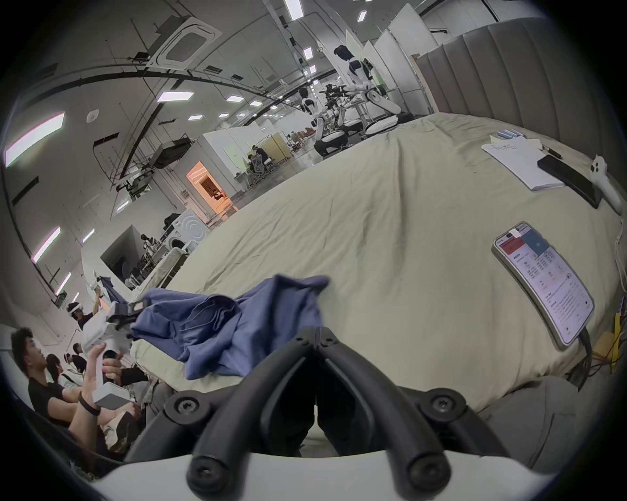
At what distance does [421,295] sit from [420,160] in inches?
15.28

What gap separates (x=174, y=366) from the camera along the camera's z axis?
1.026 feet

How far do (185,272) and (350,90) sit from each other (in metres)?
2.518

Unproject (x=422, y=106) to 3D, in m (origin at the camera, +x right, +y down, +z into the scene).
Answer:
(1.985, -2.640, 2.313)

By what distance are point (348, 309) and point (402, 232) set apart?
0.142 metres

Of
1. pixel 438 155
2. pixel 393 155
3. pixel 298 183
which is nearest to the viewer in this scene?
pixel 438 155

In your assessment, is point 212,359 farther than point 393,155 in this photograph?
No

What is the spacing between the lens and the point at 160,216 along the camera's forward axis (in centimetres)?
588.6

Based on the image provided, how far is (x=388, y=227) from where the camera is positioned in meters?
0.288

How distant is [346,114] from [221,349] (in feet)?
18.826

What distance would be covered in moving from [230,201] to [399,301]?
340.33 inches

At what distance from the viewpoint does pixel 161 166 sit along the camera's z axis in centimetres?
509.9

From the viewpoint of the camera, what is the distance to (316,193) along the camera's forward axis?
1.972 feet

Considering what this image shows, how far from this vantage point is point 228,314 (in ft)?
0.950

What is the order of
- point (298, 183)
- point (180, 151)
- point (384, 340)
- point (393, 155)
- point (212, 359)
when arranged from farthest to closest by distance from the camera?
1. point (180, 151)
2. point (298, 183)
3. point (393, 155)
4. point (212, 359)
5. point (384, 340)

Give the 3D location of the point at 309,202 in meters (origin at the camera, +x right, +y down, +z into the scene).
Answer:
(-0.012, -0.151, 0.566)

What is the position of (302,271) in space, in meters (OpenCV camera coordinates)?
(-0.019, 0.036, 0.326)

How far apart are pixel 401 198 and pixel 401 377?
0.304 m

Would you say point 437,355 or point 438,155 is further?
point 438,155

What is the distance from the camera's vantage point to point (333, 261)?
30.1 centimetres

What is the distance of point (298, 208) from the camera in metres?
0.577

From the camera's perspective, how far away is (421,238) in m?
0.234
